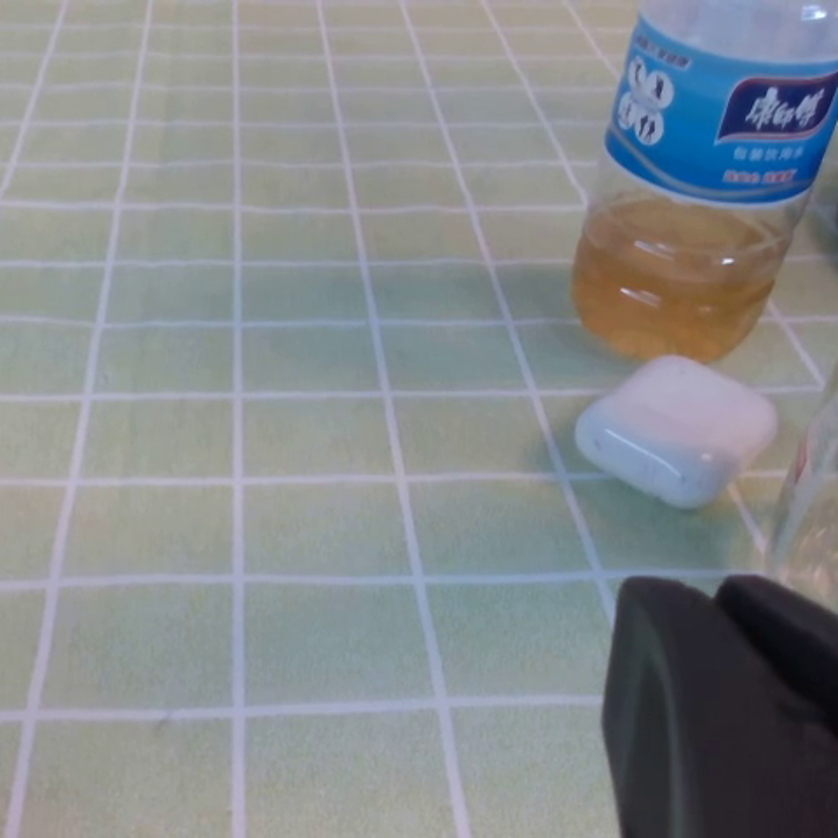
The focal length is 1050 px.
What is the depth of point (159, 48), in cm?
55.1
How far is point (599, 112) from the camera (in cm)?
50.0
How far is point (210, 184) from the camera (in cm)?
44.3
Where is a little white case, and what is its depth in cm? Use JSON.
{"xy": [678, 430], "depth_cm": 30.0}
